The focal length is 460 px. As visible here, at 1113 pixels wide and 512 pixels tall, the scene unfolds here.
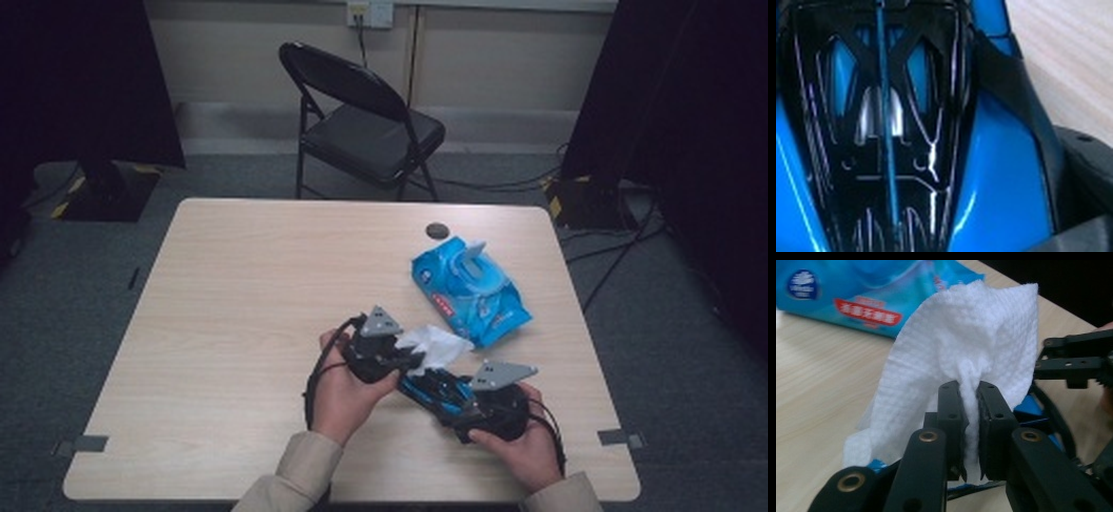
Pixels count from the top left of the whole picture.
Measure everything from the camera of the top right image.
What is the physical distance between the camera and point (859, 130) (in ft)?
0.264

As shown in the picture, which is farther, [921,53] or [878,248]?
[921,53]

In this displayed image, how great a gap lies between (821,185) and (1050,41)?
8.9cm

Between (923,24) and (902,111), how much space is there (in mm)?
20

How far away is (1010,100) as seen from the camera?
0.080m

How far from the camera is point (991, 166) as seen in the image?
0.243 feet

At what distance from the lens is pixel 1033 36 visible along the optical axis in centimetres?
14.1

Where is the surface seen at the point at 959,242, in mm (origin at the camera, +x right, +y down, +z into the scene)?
(2, 16, 67)

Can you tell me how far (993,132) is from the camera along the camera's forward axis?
3.03 inches

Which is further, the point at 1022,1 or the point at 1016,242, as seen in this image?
the point at 1022,1

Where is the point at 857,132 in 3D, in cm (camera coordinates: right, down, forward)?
(-1.5, 0.1, 8.0)

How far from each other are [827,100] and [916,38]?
0.021 metres

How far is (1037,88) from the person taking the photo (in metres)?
0.131

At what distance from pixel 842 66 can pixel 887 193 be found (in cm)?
2.6

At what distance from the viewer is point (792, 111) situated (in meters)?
0.082

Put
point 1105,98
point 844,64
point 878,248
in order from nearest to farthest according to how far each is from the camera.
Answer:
1. point 878,248
2. point 844,64
3. point 1105,98

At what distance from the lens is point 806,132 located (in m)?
0.080

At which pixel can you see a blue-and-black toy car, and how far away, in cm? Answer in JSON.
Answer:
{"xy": [878, 85], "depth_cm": 8.4}
